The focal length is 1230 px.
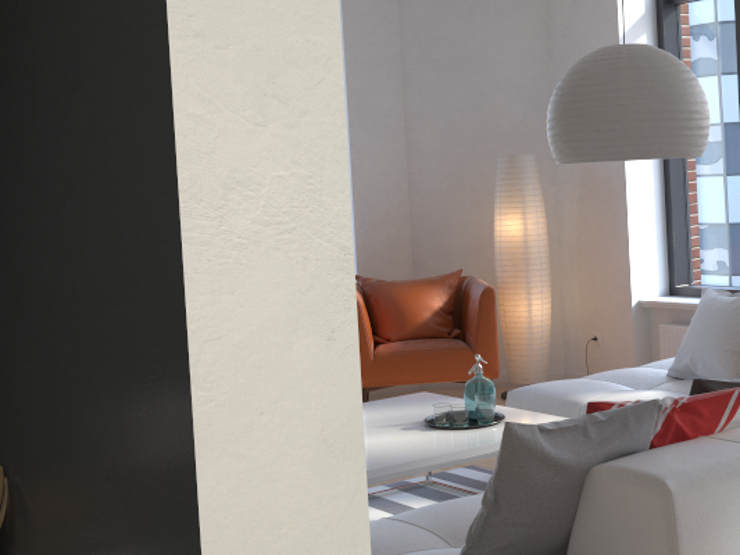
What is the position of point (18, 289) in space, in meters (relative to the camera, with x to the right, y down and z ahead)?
(-0.35, 0.01, 1.23)

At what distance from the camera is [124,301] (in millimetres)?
1013

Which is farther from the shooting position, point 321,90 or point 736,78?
point 736,78

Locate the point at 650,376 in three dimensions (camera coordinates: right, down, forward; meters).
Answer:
(1.34, 0.47, 5.84)

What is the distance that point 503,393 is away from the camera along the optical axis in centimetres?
797

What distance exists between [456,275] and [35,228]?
650 centimetres

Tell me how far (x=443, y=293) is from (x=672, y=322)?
1.44m

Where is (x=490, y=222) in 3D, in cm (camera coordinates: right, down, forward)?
(81, -37, 822)

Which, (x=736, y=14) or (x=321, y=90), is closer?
(x=321, y=90)

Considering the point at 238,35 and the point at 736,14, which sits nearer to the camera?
the point at 238,35

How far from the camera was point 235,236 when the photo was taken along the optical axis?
94 cm

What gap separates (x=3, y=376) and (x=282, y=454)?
458 millimetres

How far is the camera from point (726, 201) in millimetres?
7518

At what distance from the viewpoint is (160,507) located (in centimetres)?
99

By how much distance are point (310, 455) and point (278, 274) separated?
15cm

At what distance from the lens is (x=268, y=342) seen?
957 millimetres

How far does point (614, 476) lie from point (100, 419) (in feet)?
6.79

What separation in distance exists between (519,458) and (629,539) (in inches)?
12.5

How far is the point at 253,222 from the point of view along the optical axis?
37.2 inches

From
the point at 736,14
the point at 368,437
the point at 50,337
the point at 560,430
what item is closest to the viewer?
the point at 50,337

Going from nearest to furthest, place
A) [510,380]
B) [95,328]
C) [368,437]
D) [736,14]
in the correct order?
[95,328] → [368,437] → [736,14] → [510,380]

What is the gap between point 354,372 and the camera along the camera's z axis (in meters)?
1.00

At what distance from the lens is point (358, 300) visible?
7.09 meters
